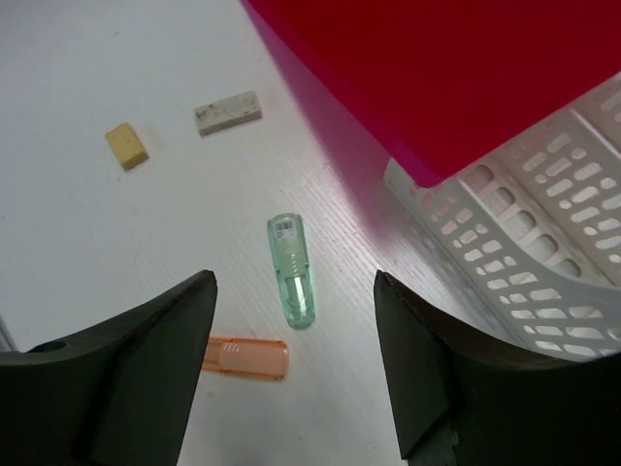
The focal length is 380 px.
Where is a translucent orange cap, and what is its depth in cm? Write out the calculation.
Position in the image: (238, 356)
Edge pixels: (244, 375), (247, 339)
Size in pixels = sqrt((247 - 244)^2 + (375 - 339)^2) = 36 px
Real size ≈ 2.5 cm
Depth = focal length * real size / size in pixels = 380 * 2.5 / 36 = 26.4 cm
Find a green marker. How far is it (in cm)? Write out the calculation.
Position in the image: (285, 230)
Edge pixels: (282, 213), (300, 328)
Size in pixels = sqrt((300 - 282)^2 + (328 - 213)^2) = 116 px
Real size ≈ 8.6 cm
Depth = focal length * real size / size in pixels = 380 * 8.6 / 116 = 28.2 cm
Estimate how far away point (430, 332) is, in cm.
8.8
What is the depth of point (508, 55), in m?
0.21
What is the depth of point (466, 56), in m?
0.22
